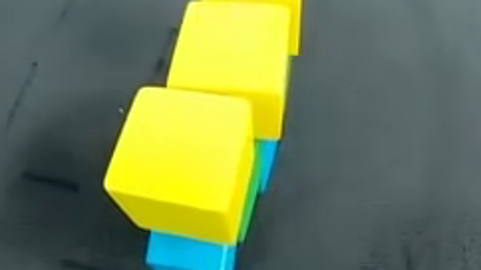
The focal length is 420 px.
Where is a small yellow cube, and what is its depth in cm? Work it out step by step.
Position in the image: (233, 42)
Opposite edges: (172, 64), (287, 73)
Apparent size = √((287 - 172)² + (73 - 64)²) = 115 px
True size ≈ 3.1 cm
Distance = focal length · true size / apparent size = 420 · 3.1 / 115 = 11.3 cm
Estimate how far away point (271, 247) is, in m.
0.176
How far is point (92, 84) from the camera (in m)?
0.219
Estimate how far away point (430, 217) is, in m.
0.175
